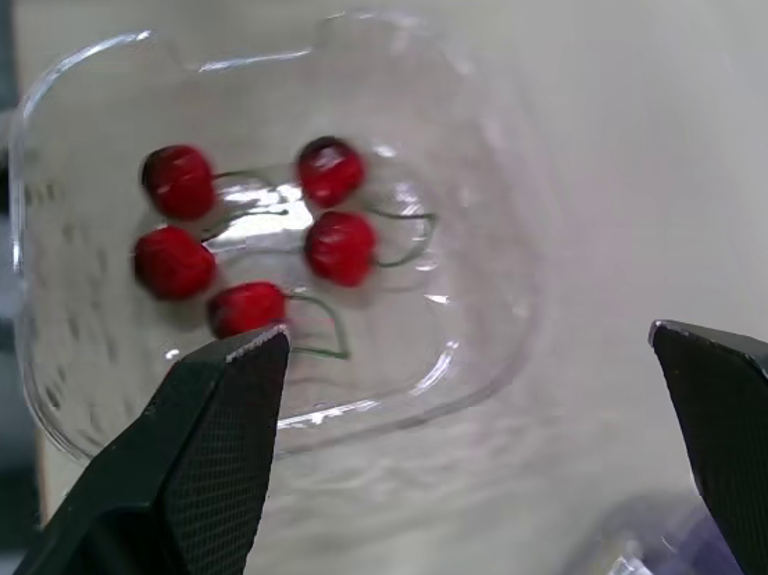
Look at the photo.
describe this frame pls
A wrist-camera view looking down at a clear plastic container with red cherries in it on a pale surface, with dark gripper fingers at the lower left and right.
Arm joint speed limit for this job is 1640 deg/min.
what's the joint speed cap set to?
1640 deg/min
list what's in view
Clear plastic container, red cherries with green stems, two dark gripper fingers, a pale surface and something purple and clear at the bottom right.
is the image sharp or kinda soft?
soft, a bit blurry
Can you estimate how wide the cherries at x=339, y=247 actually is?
3.1 cm.
